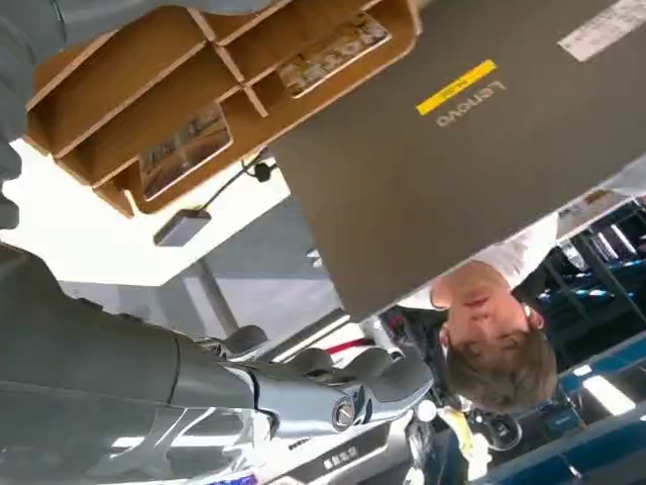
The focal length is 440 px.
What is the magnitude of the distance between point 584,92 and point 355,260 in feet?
0.721

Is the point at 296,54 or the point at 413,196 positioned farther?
the point at 413,196

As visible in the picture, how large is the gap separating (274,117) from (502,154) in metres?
0.197

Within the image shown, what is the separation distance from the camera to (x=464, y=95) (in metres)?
0.383

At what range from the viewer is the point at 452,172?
36.4 cm

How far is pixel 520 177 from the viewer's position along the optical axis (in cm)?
33.8

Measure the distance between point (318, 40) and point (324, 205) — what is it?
0.196 meters

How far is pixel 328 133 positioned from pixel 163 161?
235mm

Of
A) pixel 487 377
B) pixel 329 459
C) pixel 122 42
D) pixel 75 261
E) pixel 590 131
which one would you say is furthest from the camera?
pixel 329 459

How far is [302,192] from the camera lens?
1.391ft

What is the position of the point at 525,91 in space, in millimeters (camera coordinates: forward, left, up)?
(359, -165, 124)

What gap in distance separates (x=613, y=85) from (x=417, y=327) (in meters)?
1.875

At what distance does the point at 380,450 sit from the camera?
18.943ft

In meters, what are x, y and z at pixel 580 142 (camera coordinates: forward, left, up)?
(0.326, -0.191, 0.074)

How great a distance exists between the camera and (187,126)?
0.770ft

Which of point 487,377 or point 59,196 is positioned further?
point 487,377

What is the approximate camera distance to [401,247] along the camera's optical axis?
361mm

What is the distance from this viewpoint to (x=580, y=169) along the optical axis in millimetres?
319

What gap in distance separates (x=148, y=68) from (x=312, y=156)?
0.235 m

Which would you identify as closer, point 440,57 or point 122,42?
point 122,42

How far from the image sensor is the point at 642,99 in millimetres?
316

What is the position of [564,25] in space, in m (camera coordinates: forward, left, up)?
(0.362, -0.199, 0.179)

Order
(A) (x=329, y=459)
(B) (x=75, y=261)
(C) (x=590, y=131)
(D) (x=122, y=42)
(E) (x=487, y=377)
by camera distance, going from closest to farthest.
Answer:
(D) (x=122, y=42) < (C) (x=590, y=131) < (B) (x=75, y=261) < (E) (x=487, y=377) < (A) (x=329, y=459)
